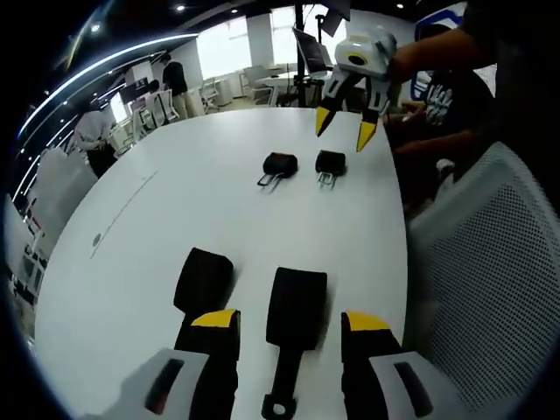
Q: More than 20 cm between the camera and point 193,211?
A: Yes
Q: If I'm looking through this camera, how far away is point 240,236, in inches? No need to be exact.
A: 9 in
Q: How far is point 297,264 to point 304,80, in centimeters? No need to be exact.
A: 94 cm
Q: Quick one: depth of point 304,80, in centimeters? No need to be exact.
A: 74 cm
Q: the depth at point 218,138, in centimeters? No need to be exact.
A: 45 cm
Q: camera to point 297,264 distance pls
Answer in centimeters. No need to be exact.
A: 21 cm
